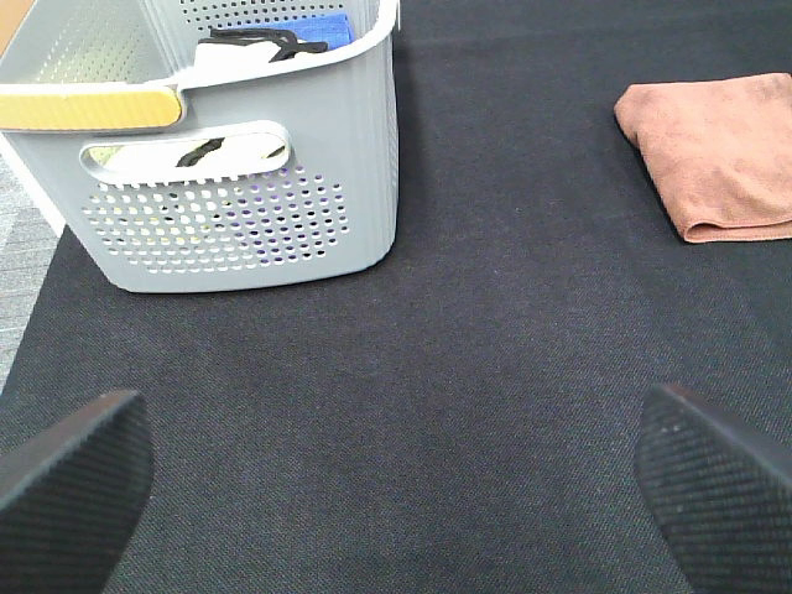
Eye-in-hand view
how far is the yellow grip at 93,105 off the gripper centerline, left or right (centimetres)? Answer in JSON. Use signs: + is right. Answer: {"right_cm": -15.3}
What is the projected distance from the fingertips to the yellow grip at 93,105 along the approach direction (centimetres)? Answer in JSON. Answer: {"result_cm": 23.0}
